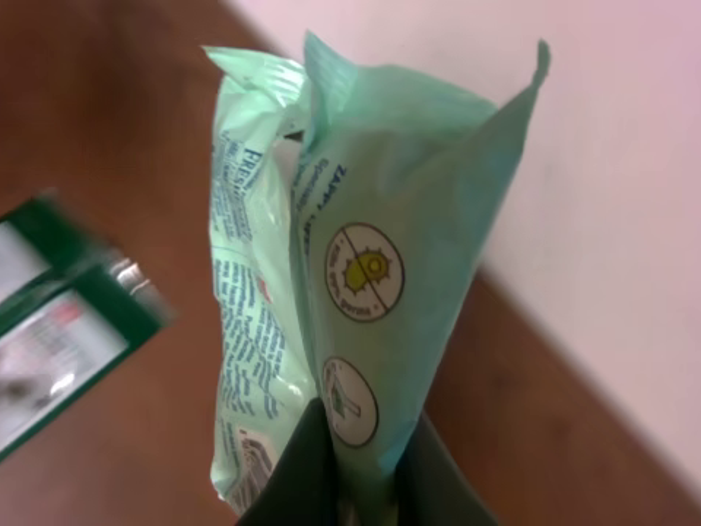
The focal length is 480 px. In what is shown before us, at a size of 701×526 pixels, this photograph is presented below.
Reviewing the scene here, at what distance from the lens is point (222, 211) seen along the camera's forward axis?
0.137 m

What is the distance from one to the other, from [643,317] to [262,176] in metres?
0.460

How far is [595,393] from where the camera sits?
1.822ft

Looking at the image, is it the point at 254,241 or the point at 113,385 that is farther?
the point at 113,385

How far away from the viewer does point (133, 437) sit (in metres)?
0.354

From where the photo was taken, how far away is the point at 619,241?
41.7 centimetres

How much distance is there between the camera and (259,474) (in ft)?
0.449

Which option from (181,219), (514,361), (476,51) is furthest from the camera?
(514,361)

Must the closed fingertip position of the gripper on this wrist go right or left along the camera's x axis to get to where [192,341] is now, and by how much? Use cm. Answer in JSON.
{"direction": "left", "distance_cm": 13.0}

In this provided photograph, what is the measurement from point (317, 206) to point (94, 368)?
1.100 ft

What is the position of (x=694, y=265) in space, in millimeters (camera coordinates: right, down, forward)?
(287, 2, 390)

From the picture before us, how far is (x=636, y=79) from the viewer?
32.6 centimetres

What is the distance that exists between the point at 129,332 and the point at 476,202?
1.177 feet

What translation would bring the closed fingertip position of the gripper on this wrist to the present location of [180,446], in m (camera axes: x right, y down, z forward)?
(-0.131, 0.107, 0.270)

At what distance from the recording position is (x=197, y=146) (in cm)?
43.4

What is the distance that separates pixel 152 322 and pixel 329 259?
343 mm

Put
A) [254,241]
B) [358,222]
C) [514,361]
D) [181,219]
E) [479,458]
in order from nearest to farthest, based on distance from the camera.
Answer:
[358,222], [254,241], [181,219], [479,458], [514,361]

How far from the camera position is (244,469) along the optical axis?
141 millimetres

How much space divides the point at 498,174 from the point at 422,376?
0.032 metres

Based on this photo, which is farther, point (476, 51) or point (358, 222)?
point (476, 51)

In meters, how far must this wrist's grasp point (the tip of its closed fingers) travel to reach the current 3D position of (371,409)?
0.025

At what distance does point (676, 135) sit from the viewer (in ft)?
1.095

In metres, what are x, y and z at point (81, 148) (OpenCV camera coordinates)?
(-0.224, -0.095, 0.392)

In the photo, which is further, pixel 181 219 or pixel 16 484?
pixel 181 219

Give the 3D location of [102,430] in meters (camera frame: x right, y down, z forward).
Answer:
(-0.182, 0.123, 0.347)

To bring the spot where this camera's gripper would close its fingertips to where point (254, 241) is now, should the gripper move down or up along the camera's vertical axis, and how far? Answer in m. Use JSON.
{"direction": "up", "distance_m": 0.040}

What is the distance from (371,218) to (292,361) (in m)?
0.065
